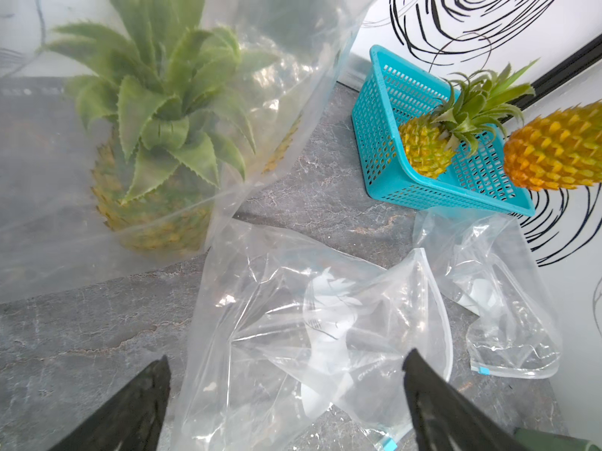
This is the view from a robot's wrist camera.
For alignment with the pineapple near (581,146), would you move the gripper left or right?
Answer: Horizontally, the pineapple near (581,146) is offset from the gripper to the right.
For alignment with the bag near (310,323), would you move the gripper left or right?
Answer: Horizontally, the bag near (310,323) is offset from the gripper to the right.
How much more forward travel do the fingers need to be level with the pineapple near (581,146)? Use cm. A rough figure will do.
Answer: The gripper's remaining advance to be level with the pineapple near (581,146) is 24cm.
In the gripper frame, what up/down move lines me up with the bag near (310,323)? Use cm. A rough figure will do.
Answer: The up/down move of the end effector in its own frame that lines it up with the bag near (310,323) is 15cm down.
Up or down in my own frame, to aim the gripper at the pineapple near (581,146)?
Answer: For pointing at the pineapple near (581,146), the required vertical shift in the gripper's own frame is up.
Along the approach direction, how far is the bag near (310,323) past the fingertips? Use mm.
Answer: The gripper's remaining advance to be level with the bag near (310,323) is 163mm.
